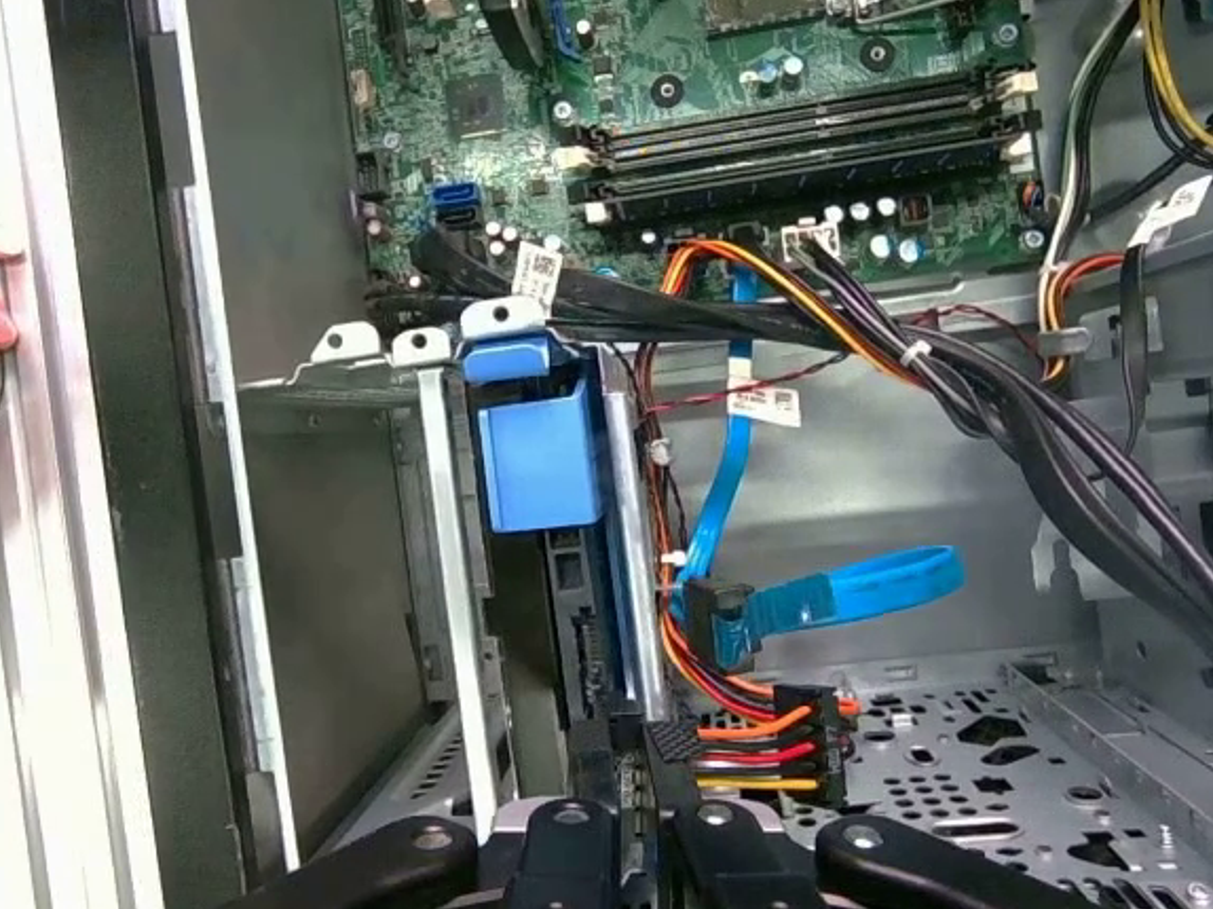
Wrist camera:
Input: Next: the green motherboard or the blue plastic block at (539, 449), which is closer to the camera?
Output: The blue plastic block is closest.
Input: Find the true width of the blue plastic block at (539, 449). Use inches.
Output: 0.9 inches, roughly.
